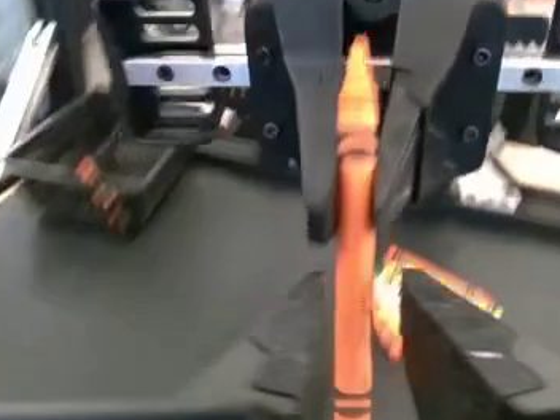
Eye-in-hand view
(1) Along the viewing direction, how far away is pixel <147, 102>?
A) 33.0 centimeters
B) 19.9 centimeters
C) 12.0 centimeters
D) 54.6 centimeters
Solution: B)
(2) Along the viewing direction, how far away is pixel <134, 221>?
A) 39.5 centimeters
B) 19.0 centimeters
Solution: A)
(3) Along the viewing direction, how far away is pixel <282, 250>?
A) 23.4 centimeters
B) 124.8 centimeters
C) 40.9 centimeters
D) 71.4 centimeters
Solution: C)
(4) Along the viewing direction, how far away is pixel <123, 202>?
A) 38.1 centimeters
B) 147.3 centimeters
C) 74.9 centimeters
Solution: A)
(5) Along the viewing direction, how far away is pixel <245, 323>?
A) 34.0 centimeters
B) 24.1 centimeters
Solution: A)
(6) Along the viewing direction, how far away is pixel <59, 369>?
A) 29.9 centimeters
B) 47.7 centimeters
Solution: A)
